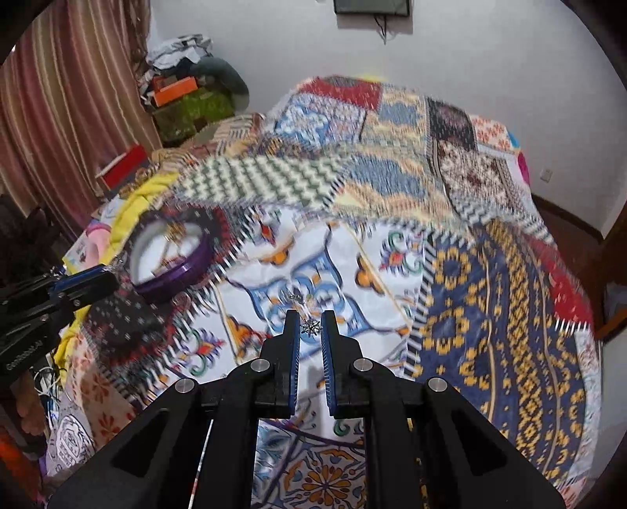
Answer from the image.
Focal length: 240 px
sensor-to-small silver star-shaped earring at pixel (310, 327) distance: 0.20 metres
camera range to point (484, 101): 0.86 metres
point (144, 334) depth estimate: 0.20 metres
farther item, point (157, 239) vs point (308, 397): point (157, 239)
